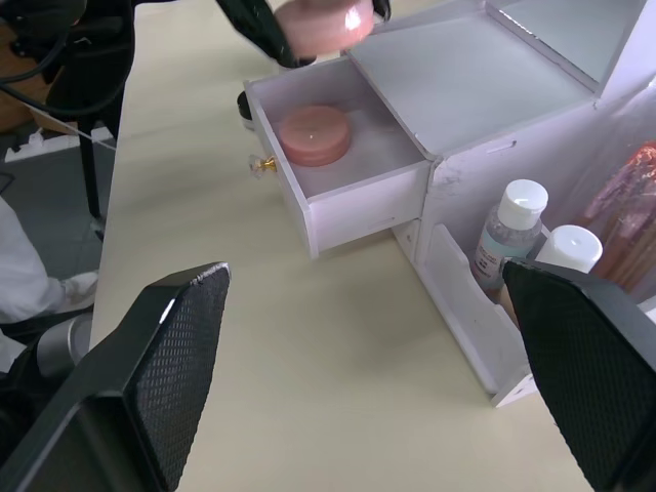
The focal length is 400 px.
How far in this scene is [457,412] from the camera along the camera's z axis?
27.1cm

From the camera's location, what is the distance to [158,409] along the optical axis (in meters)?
0.062

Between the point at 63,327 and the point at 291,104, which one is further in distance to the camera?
the point at 63,327

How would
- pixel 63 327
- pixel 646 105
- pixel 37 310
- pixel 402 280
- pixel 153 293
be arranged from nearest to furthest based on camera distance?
pixel 153 293
pixel 646 105
pixel 402 280
pixel 63 327
pixel 37 310

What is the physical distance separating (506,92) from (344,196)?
141 millimetres

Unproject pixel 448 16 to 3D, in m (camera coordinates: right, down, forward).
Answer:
(0.108, -0.195, 0.350)

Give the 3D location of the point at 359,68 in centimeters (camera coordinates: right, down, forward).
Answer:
(2.7, -13.7, 32.1)

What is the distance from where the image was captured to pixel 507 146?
0.251 meters

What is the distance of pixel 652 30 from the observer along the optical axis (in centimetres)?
21.8

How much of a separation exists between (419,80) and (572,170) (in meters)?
0.127

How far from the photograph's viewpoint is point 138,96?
53.1cm

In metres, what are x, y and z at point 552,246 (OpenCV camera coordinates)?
(0.119, 0.004, 0.208)

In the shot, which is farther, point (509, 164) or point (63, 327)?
point (63, 327)

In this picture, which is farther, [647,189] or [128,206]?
[128,206]

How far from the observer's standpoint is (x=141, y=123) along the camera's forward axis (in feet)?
1.616

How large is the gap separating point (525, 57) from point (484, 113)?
85 millimetres

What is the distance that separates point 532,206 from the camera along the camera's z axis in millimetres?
228

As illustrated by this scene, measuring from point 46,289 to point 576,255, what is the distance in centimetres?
120.3

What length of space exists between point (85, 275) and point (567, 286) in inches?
52.68

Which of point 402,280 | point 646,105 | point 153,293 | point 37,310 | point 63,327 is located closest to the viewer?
point 153,293

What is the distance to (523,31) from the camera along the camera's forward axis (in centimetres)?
32.1

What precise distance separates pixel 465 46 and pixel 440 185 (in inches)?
5.50

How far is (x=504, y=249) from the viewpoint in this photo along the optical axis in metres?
0.251
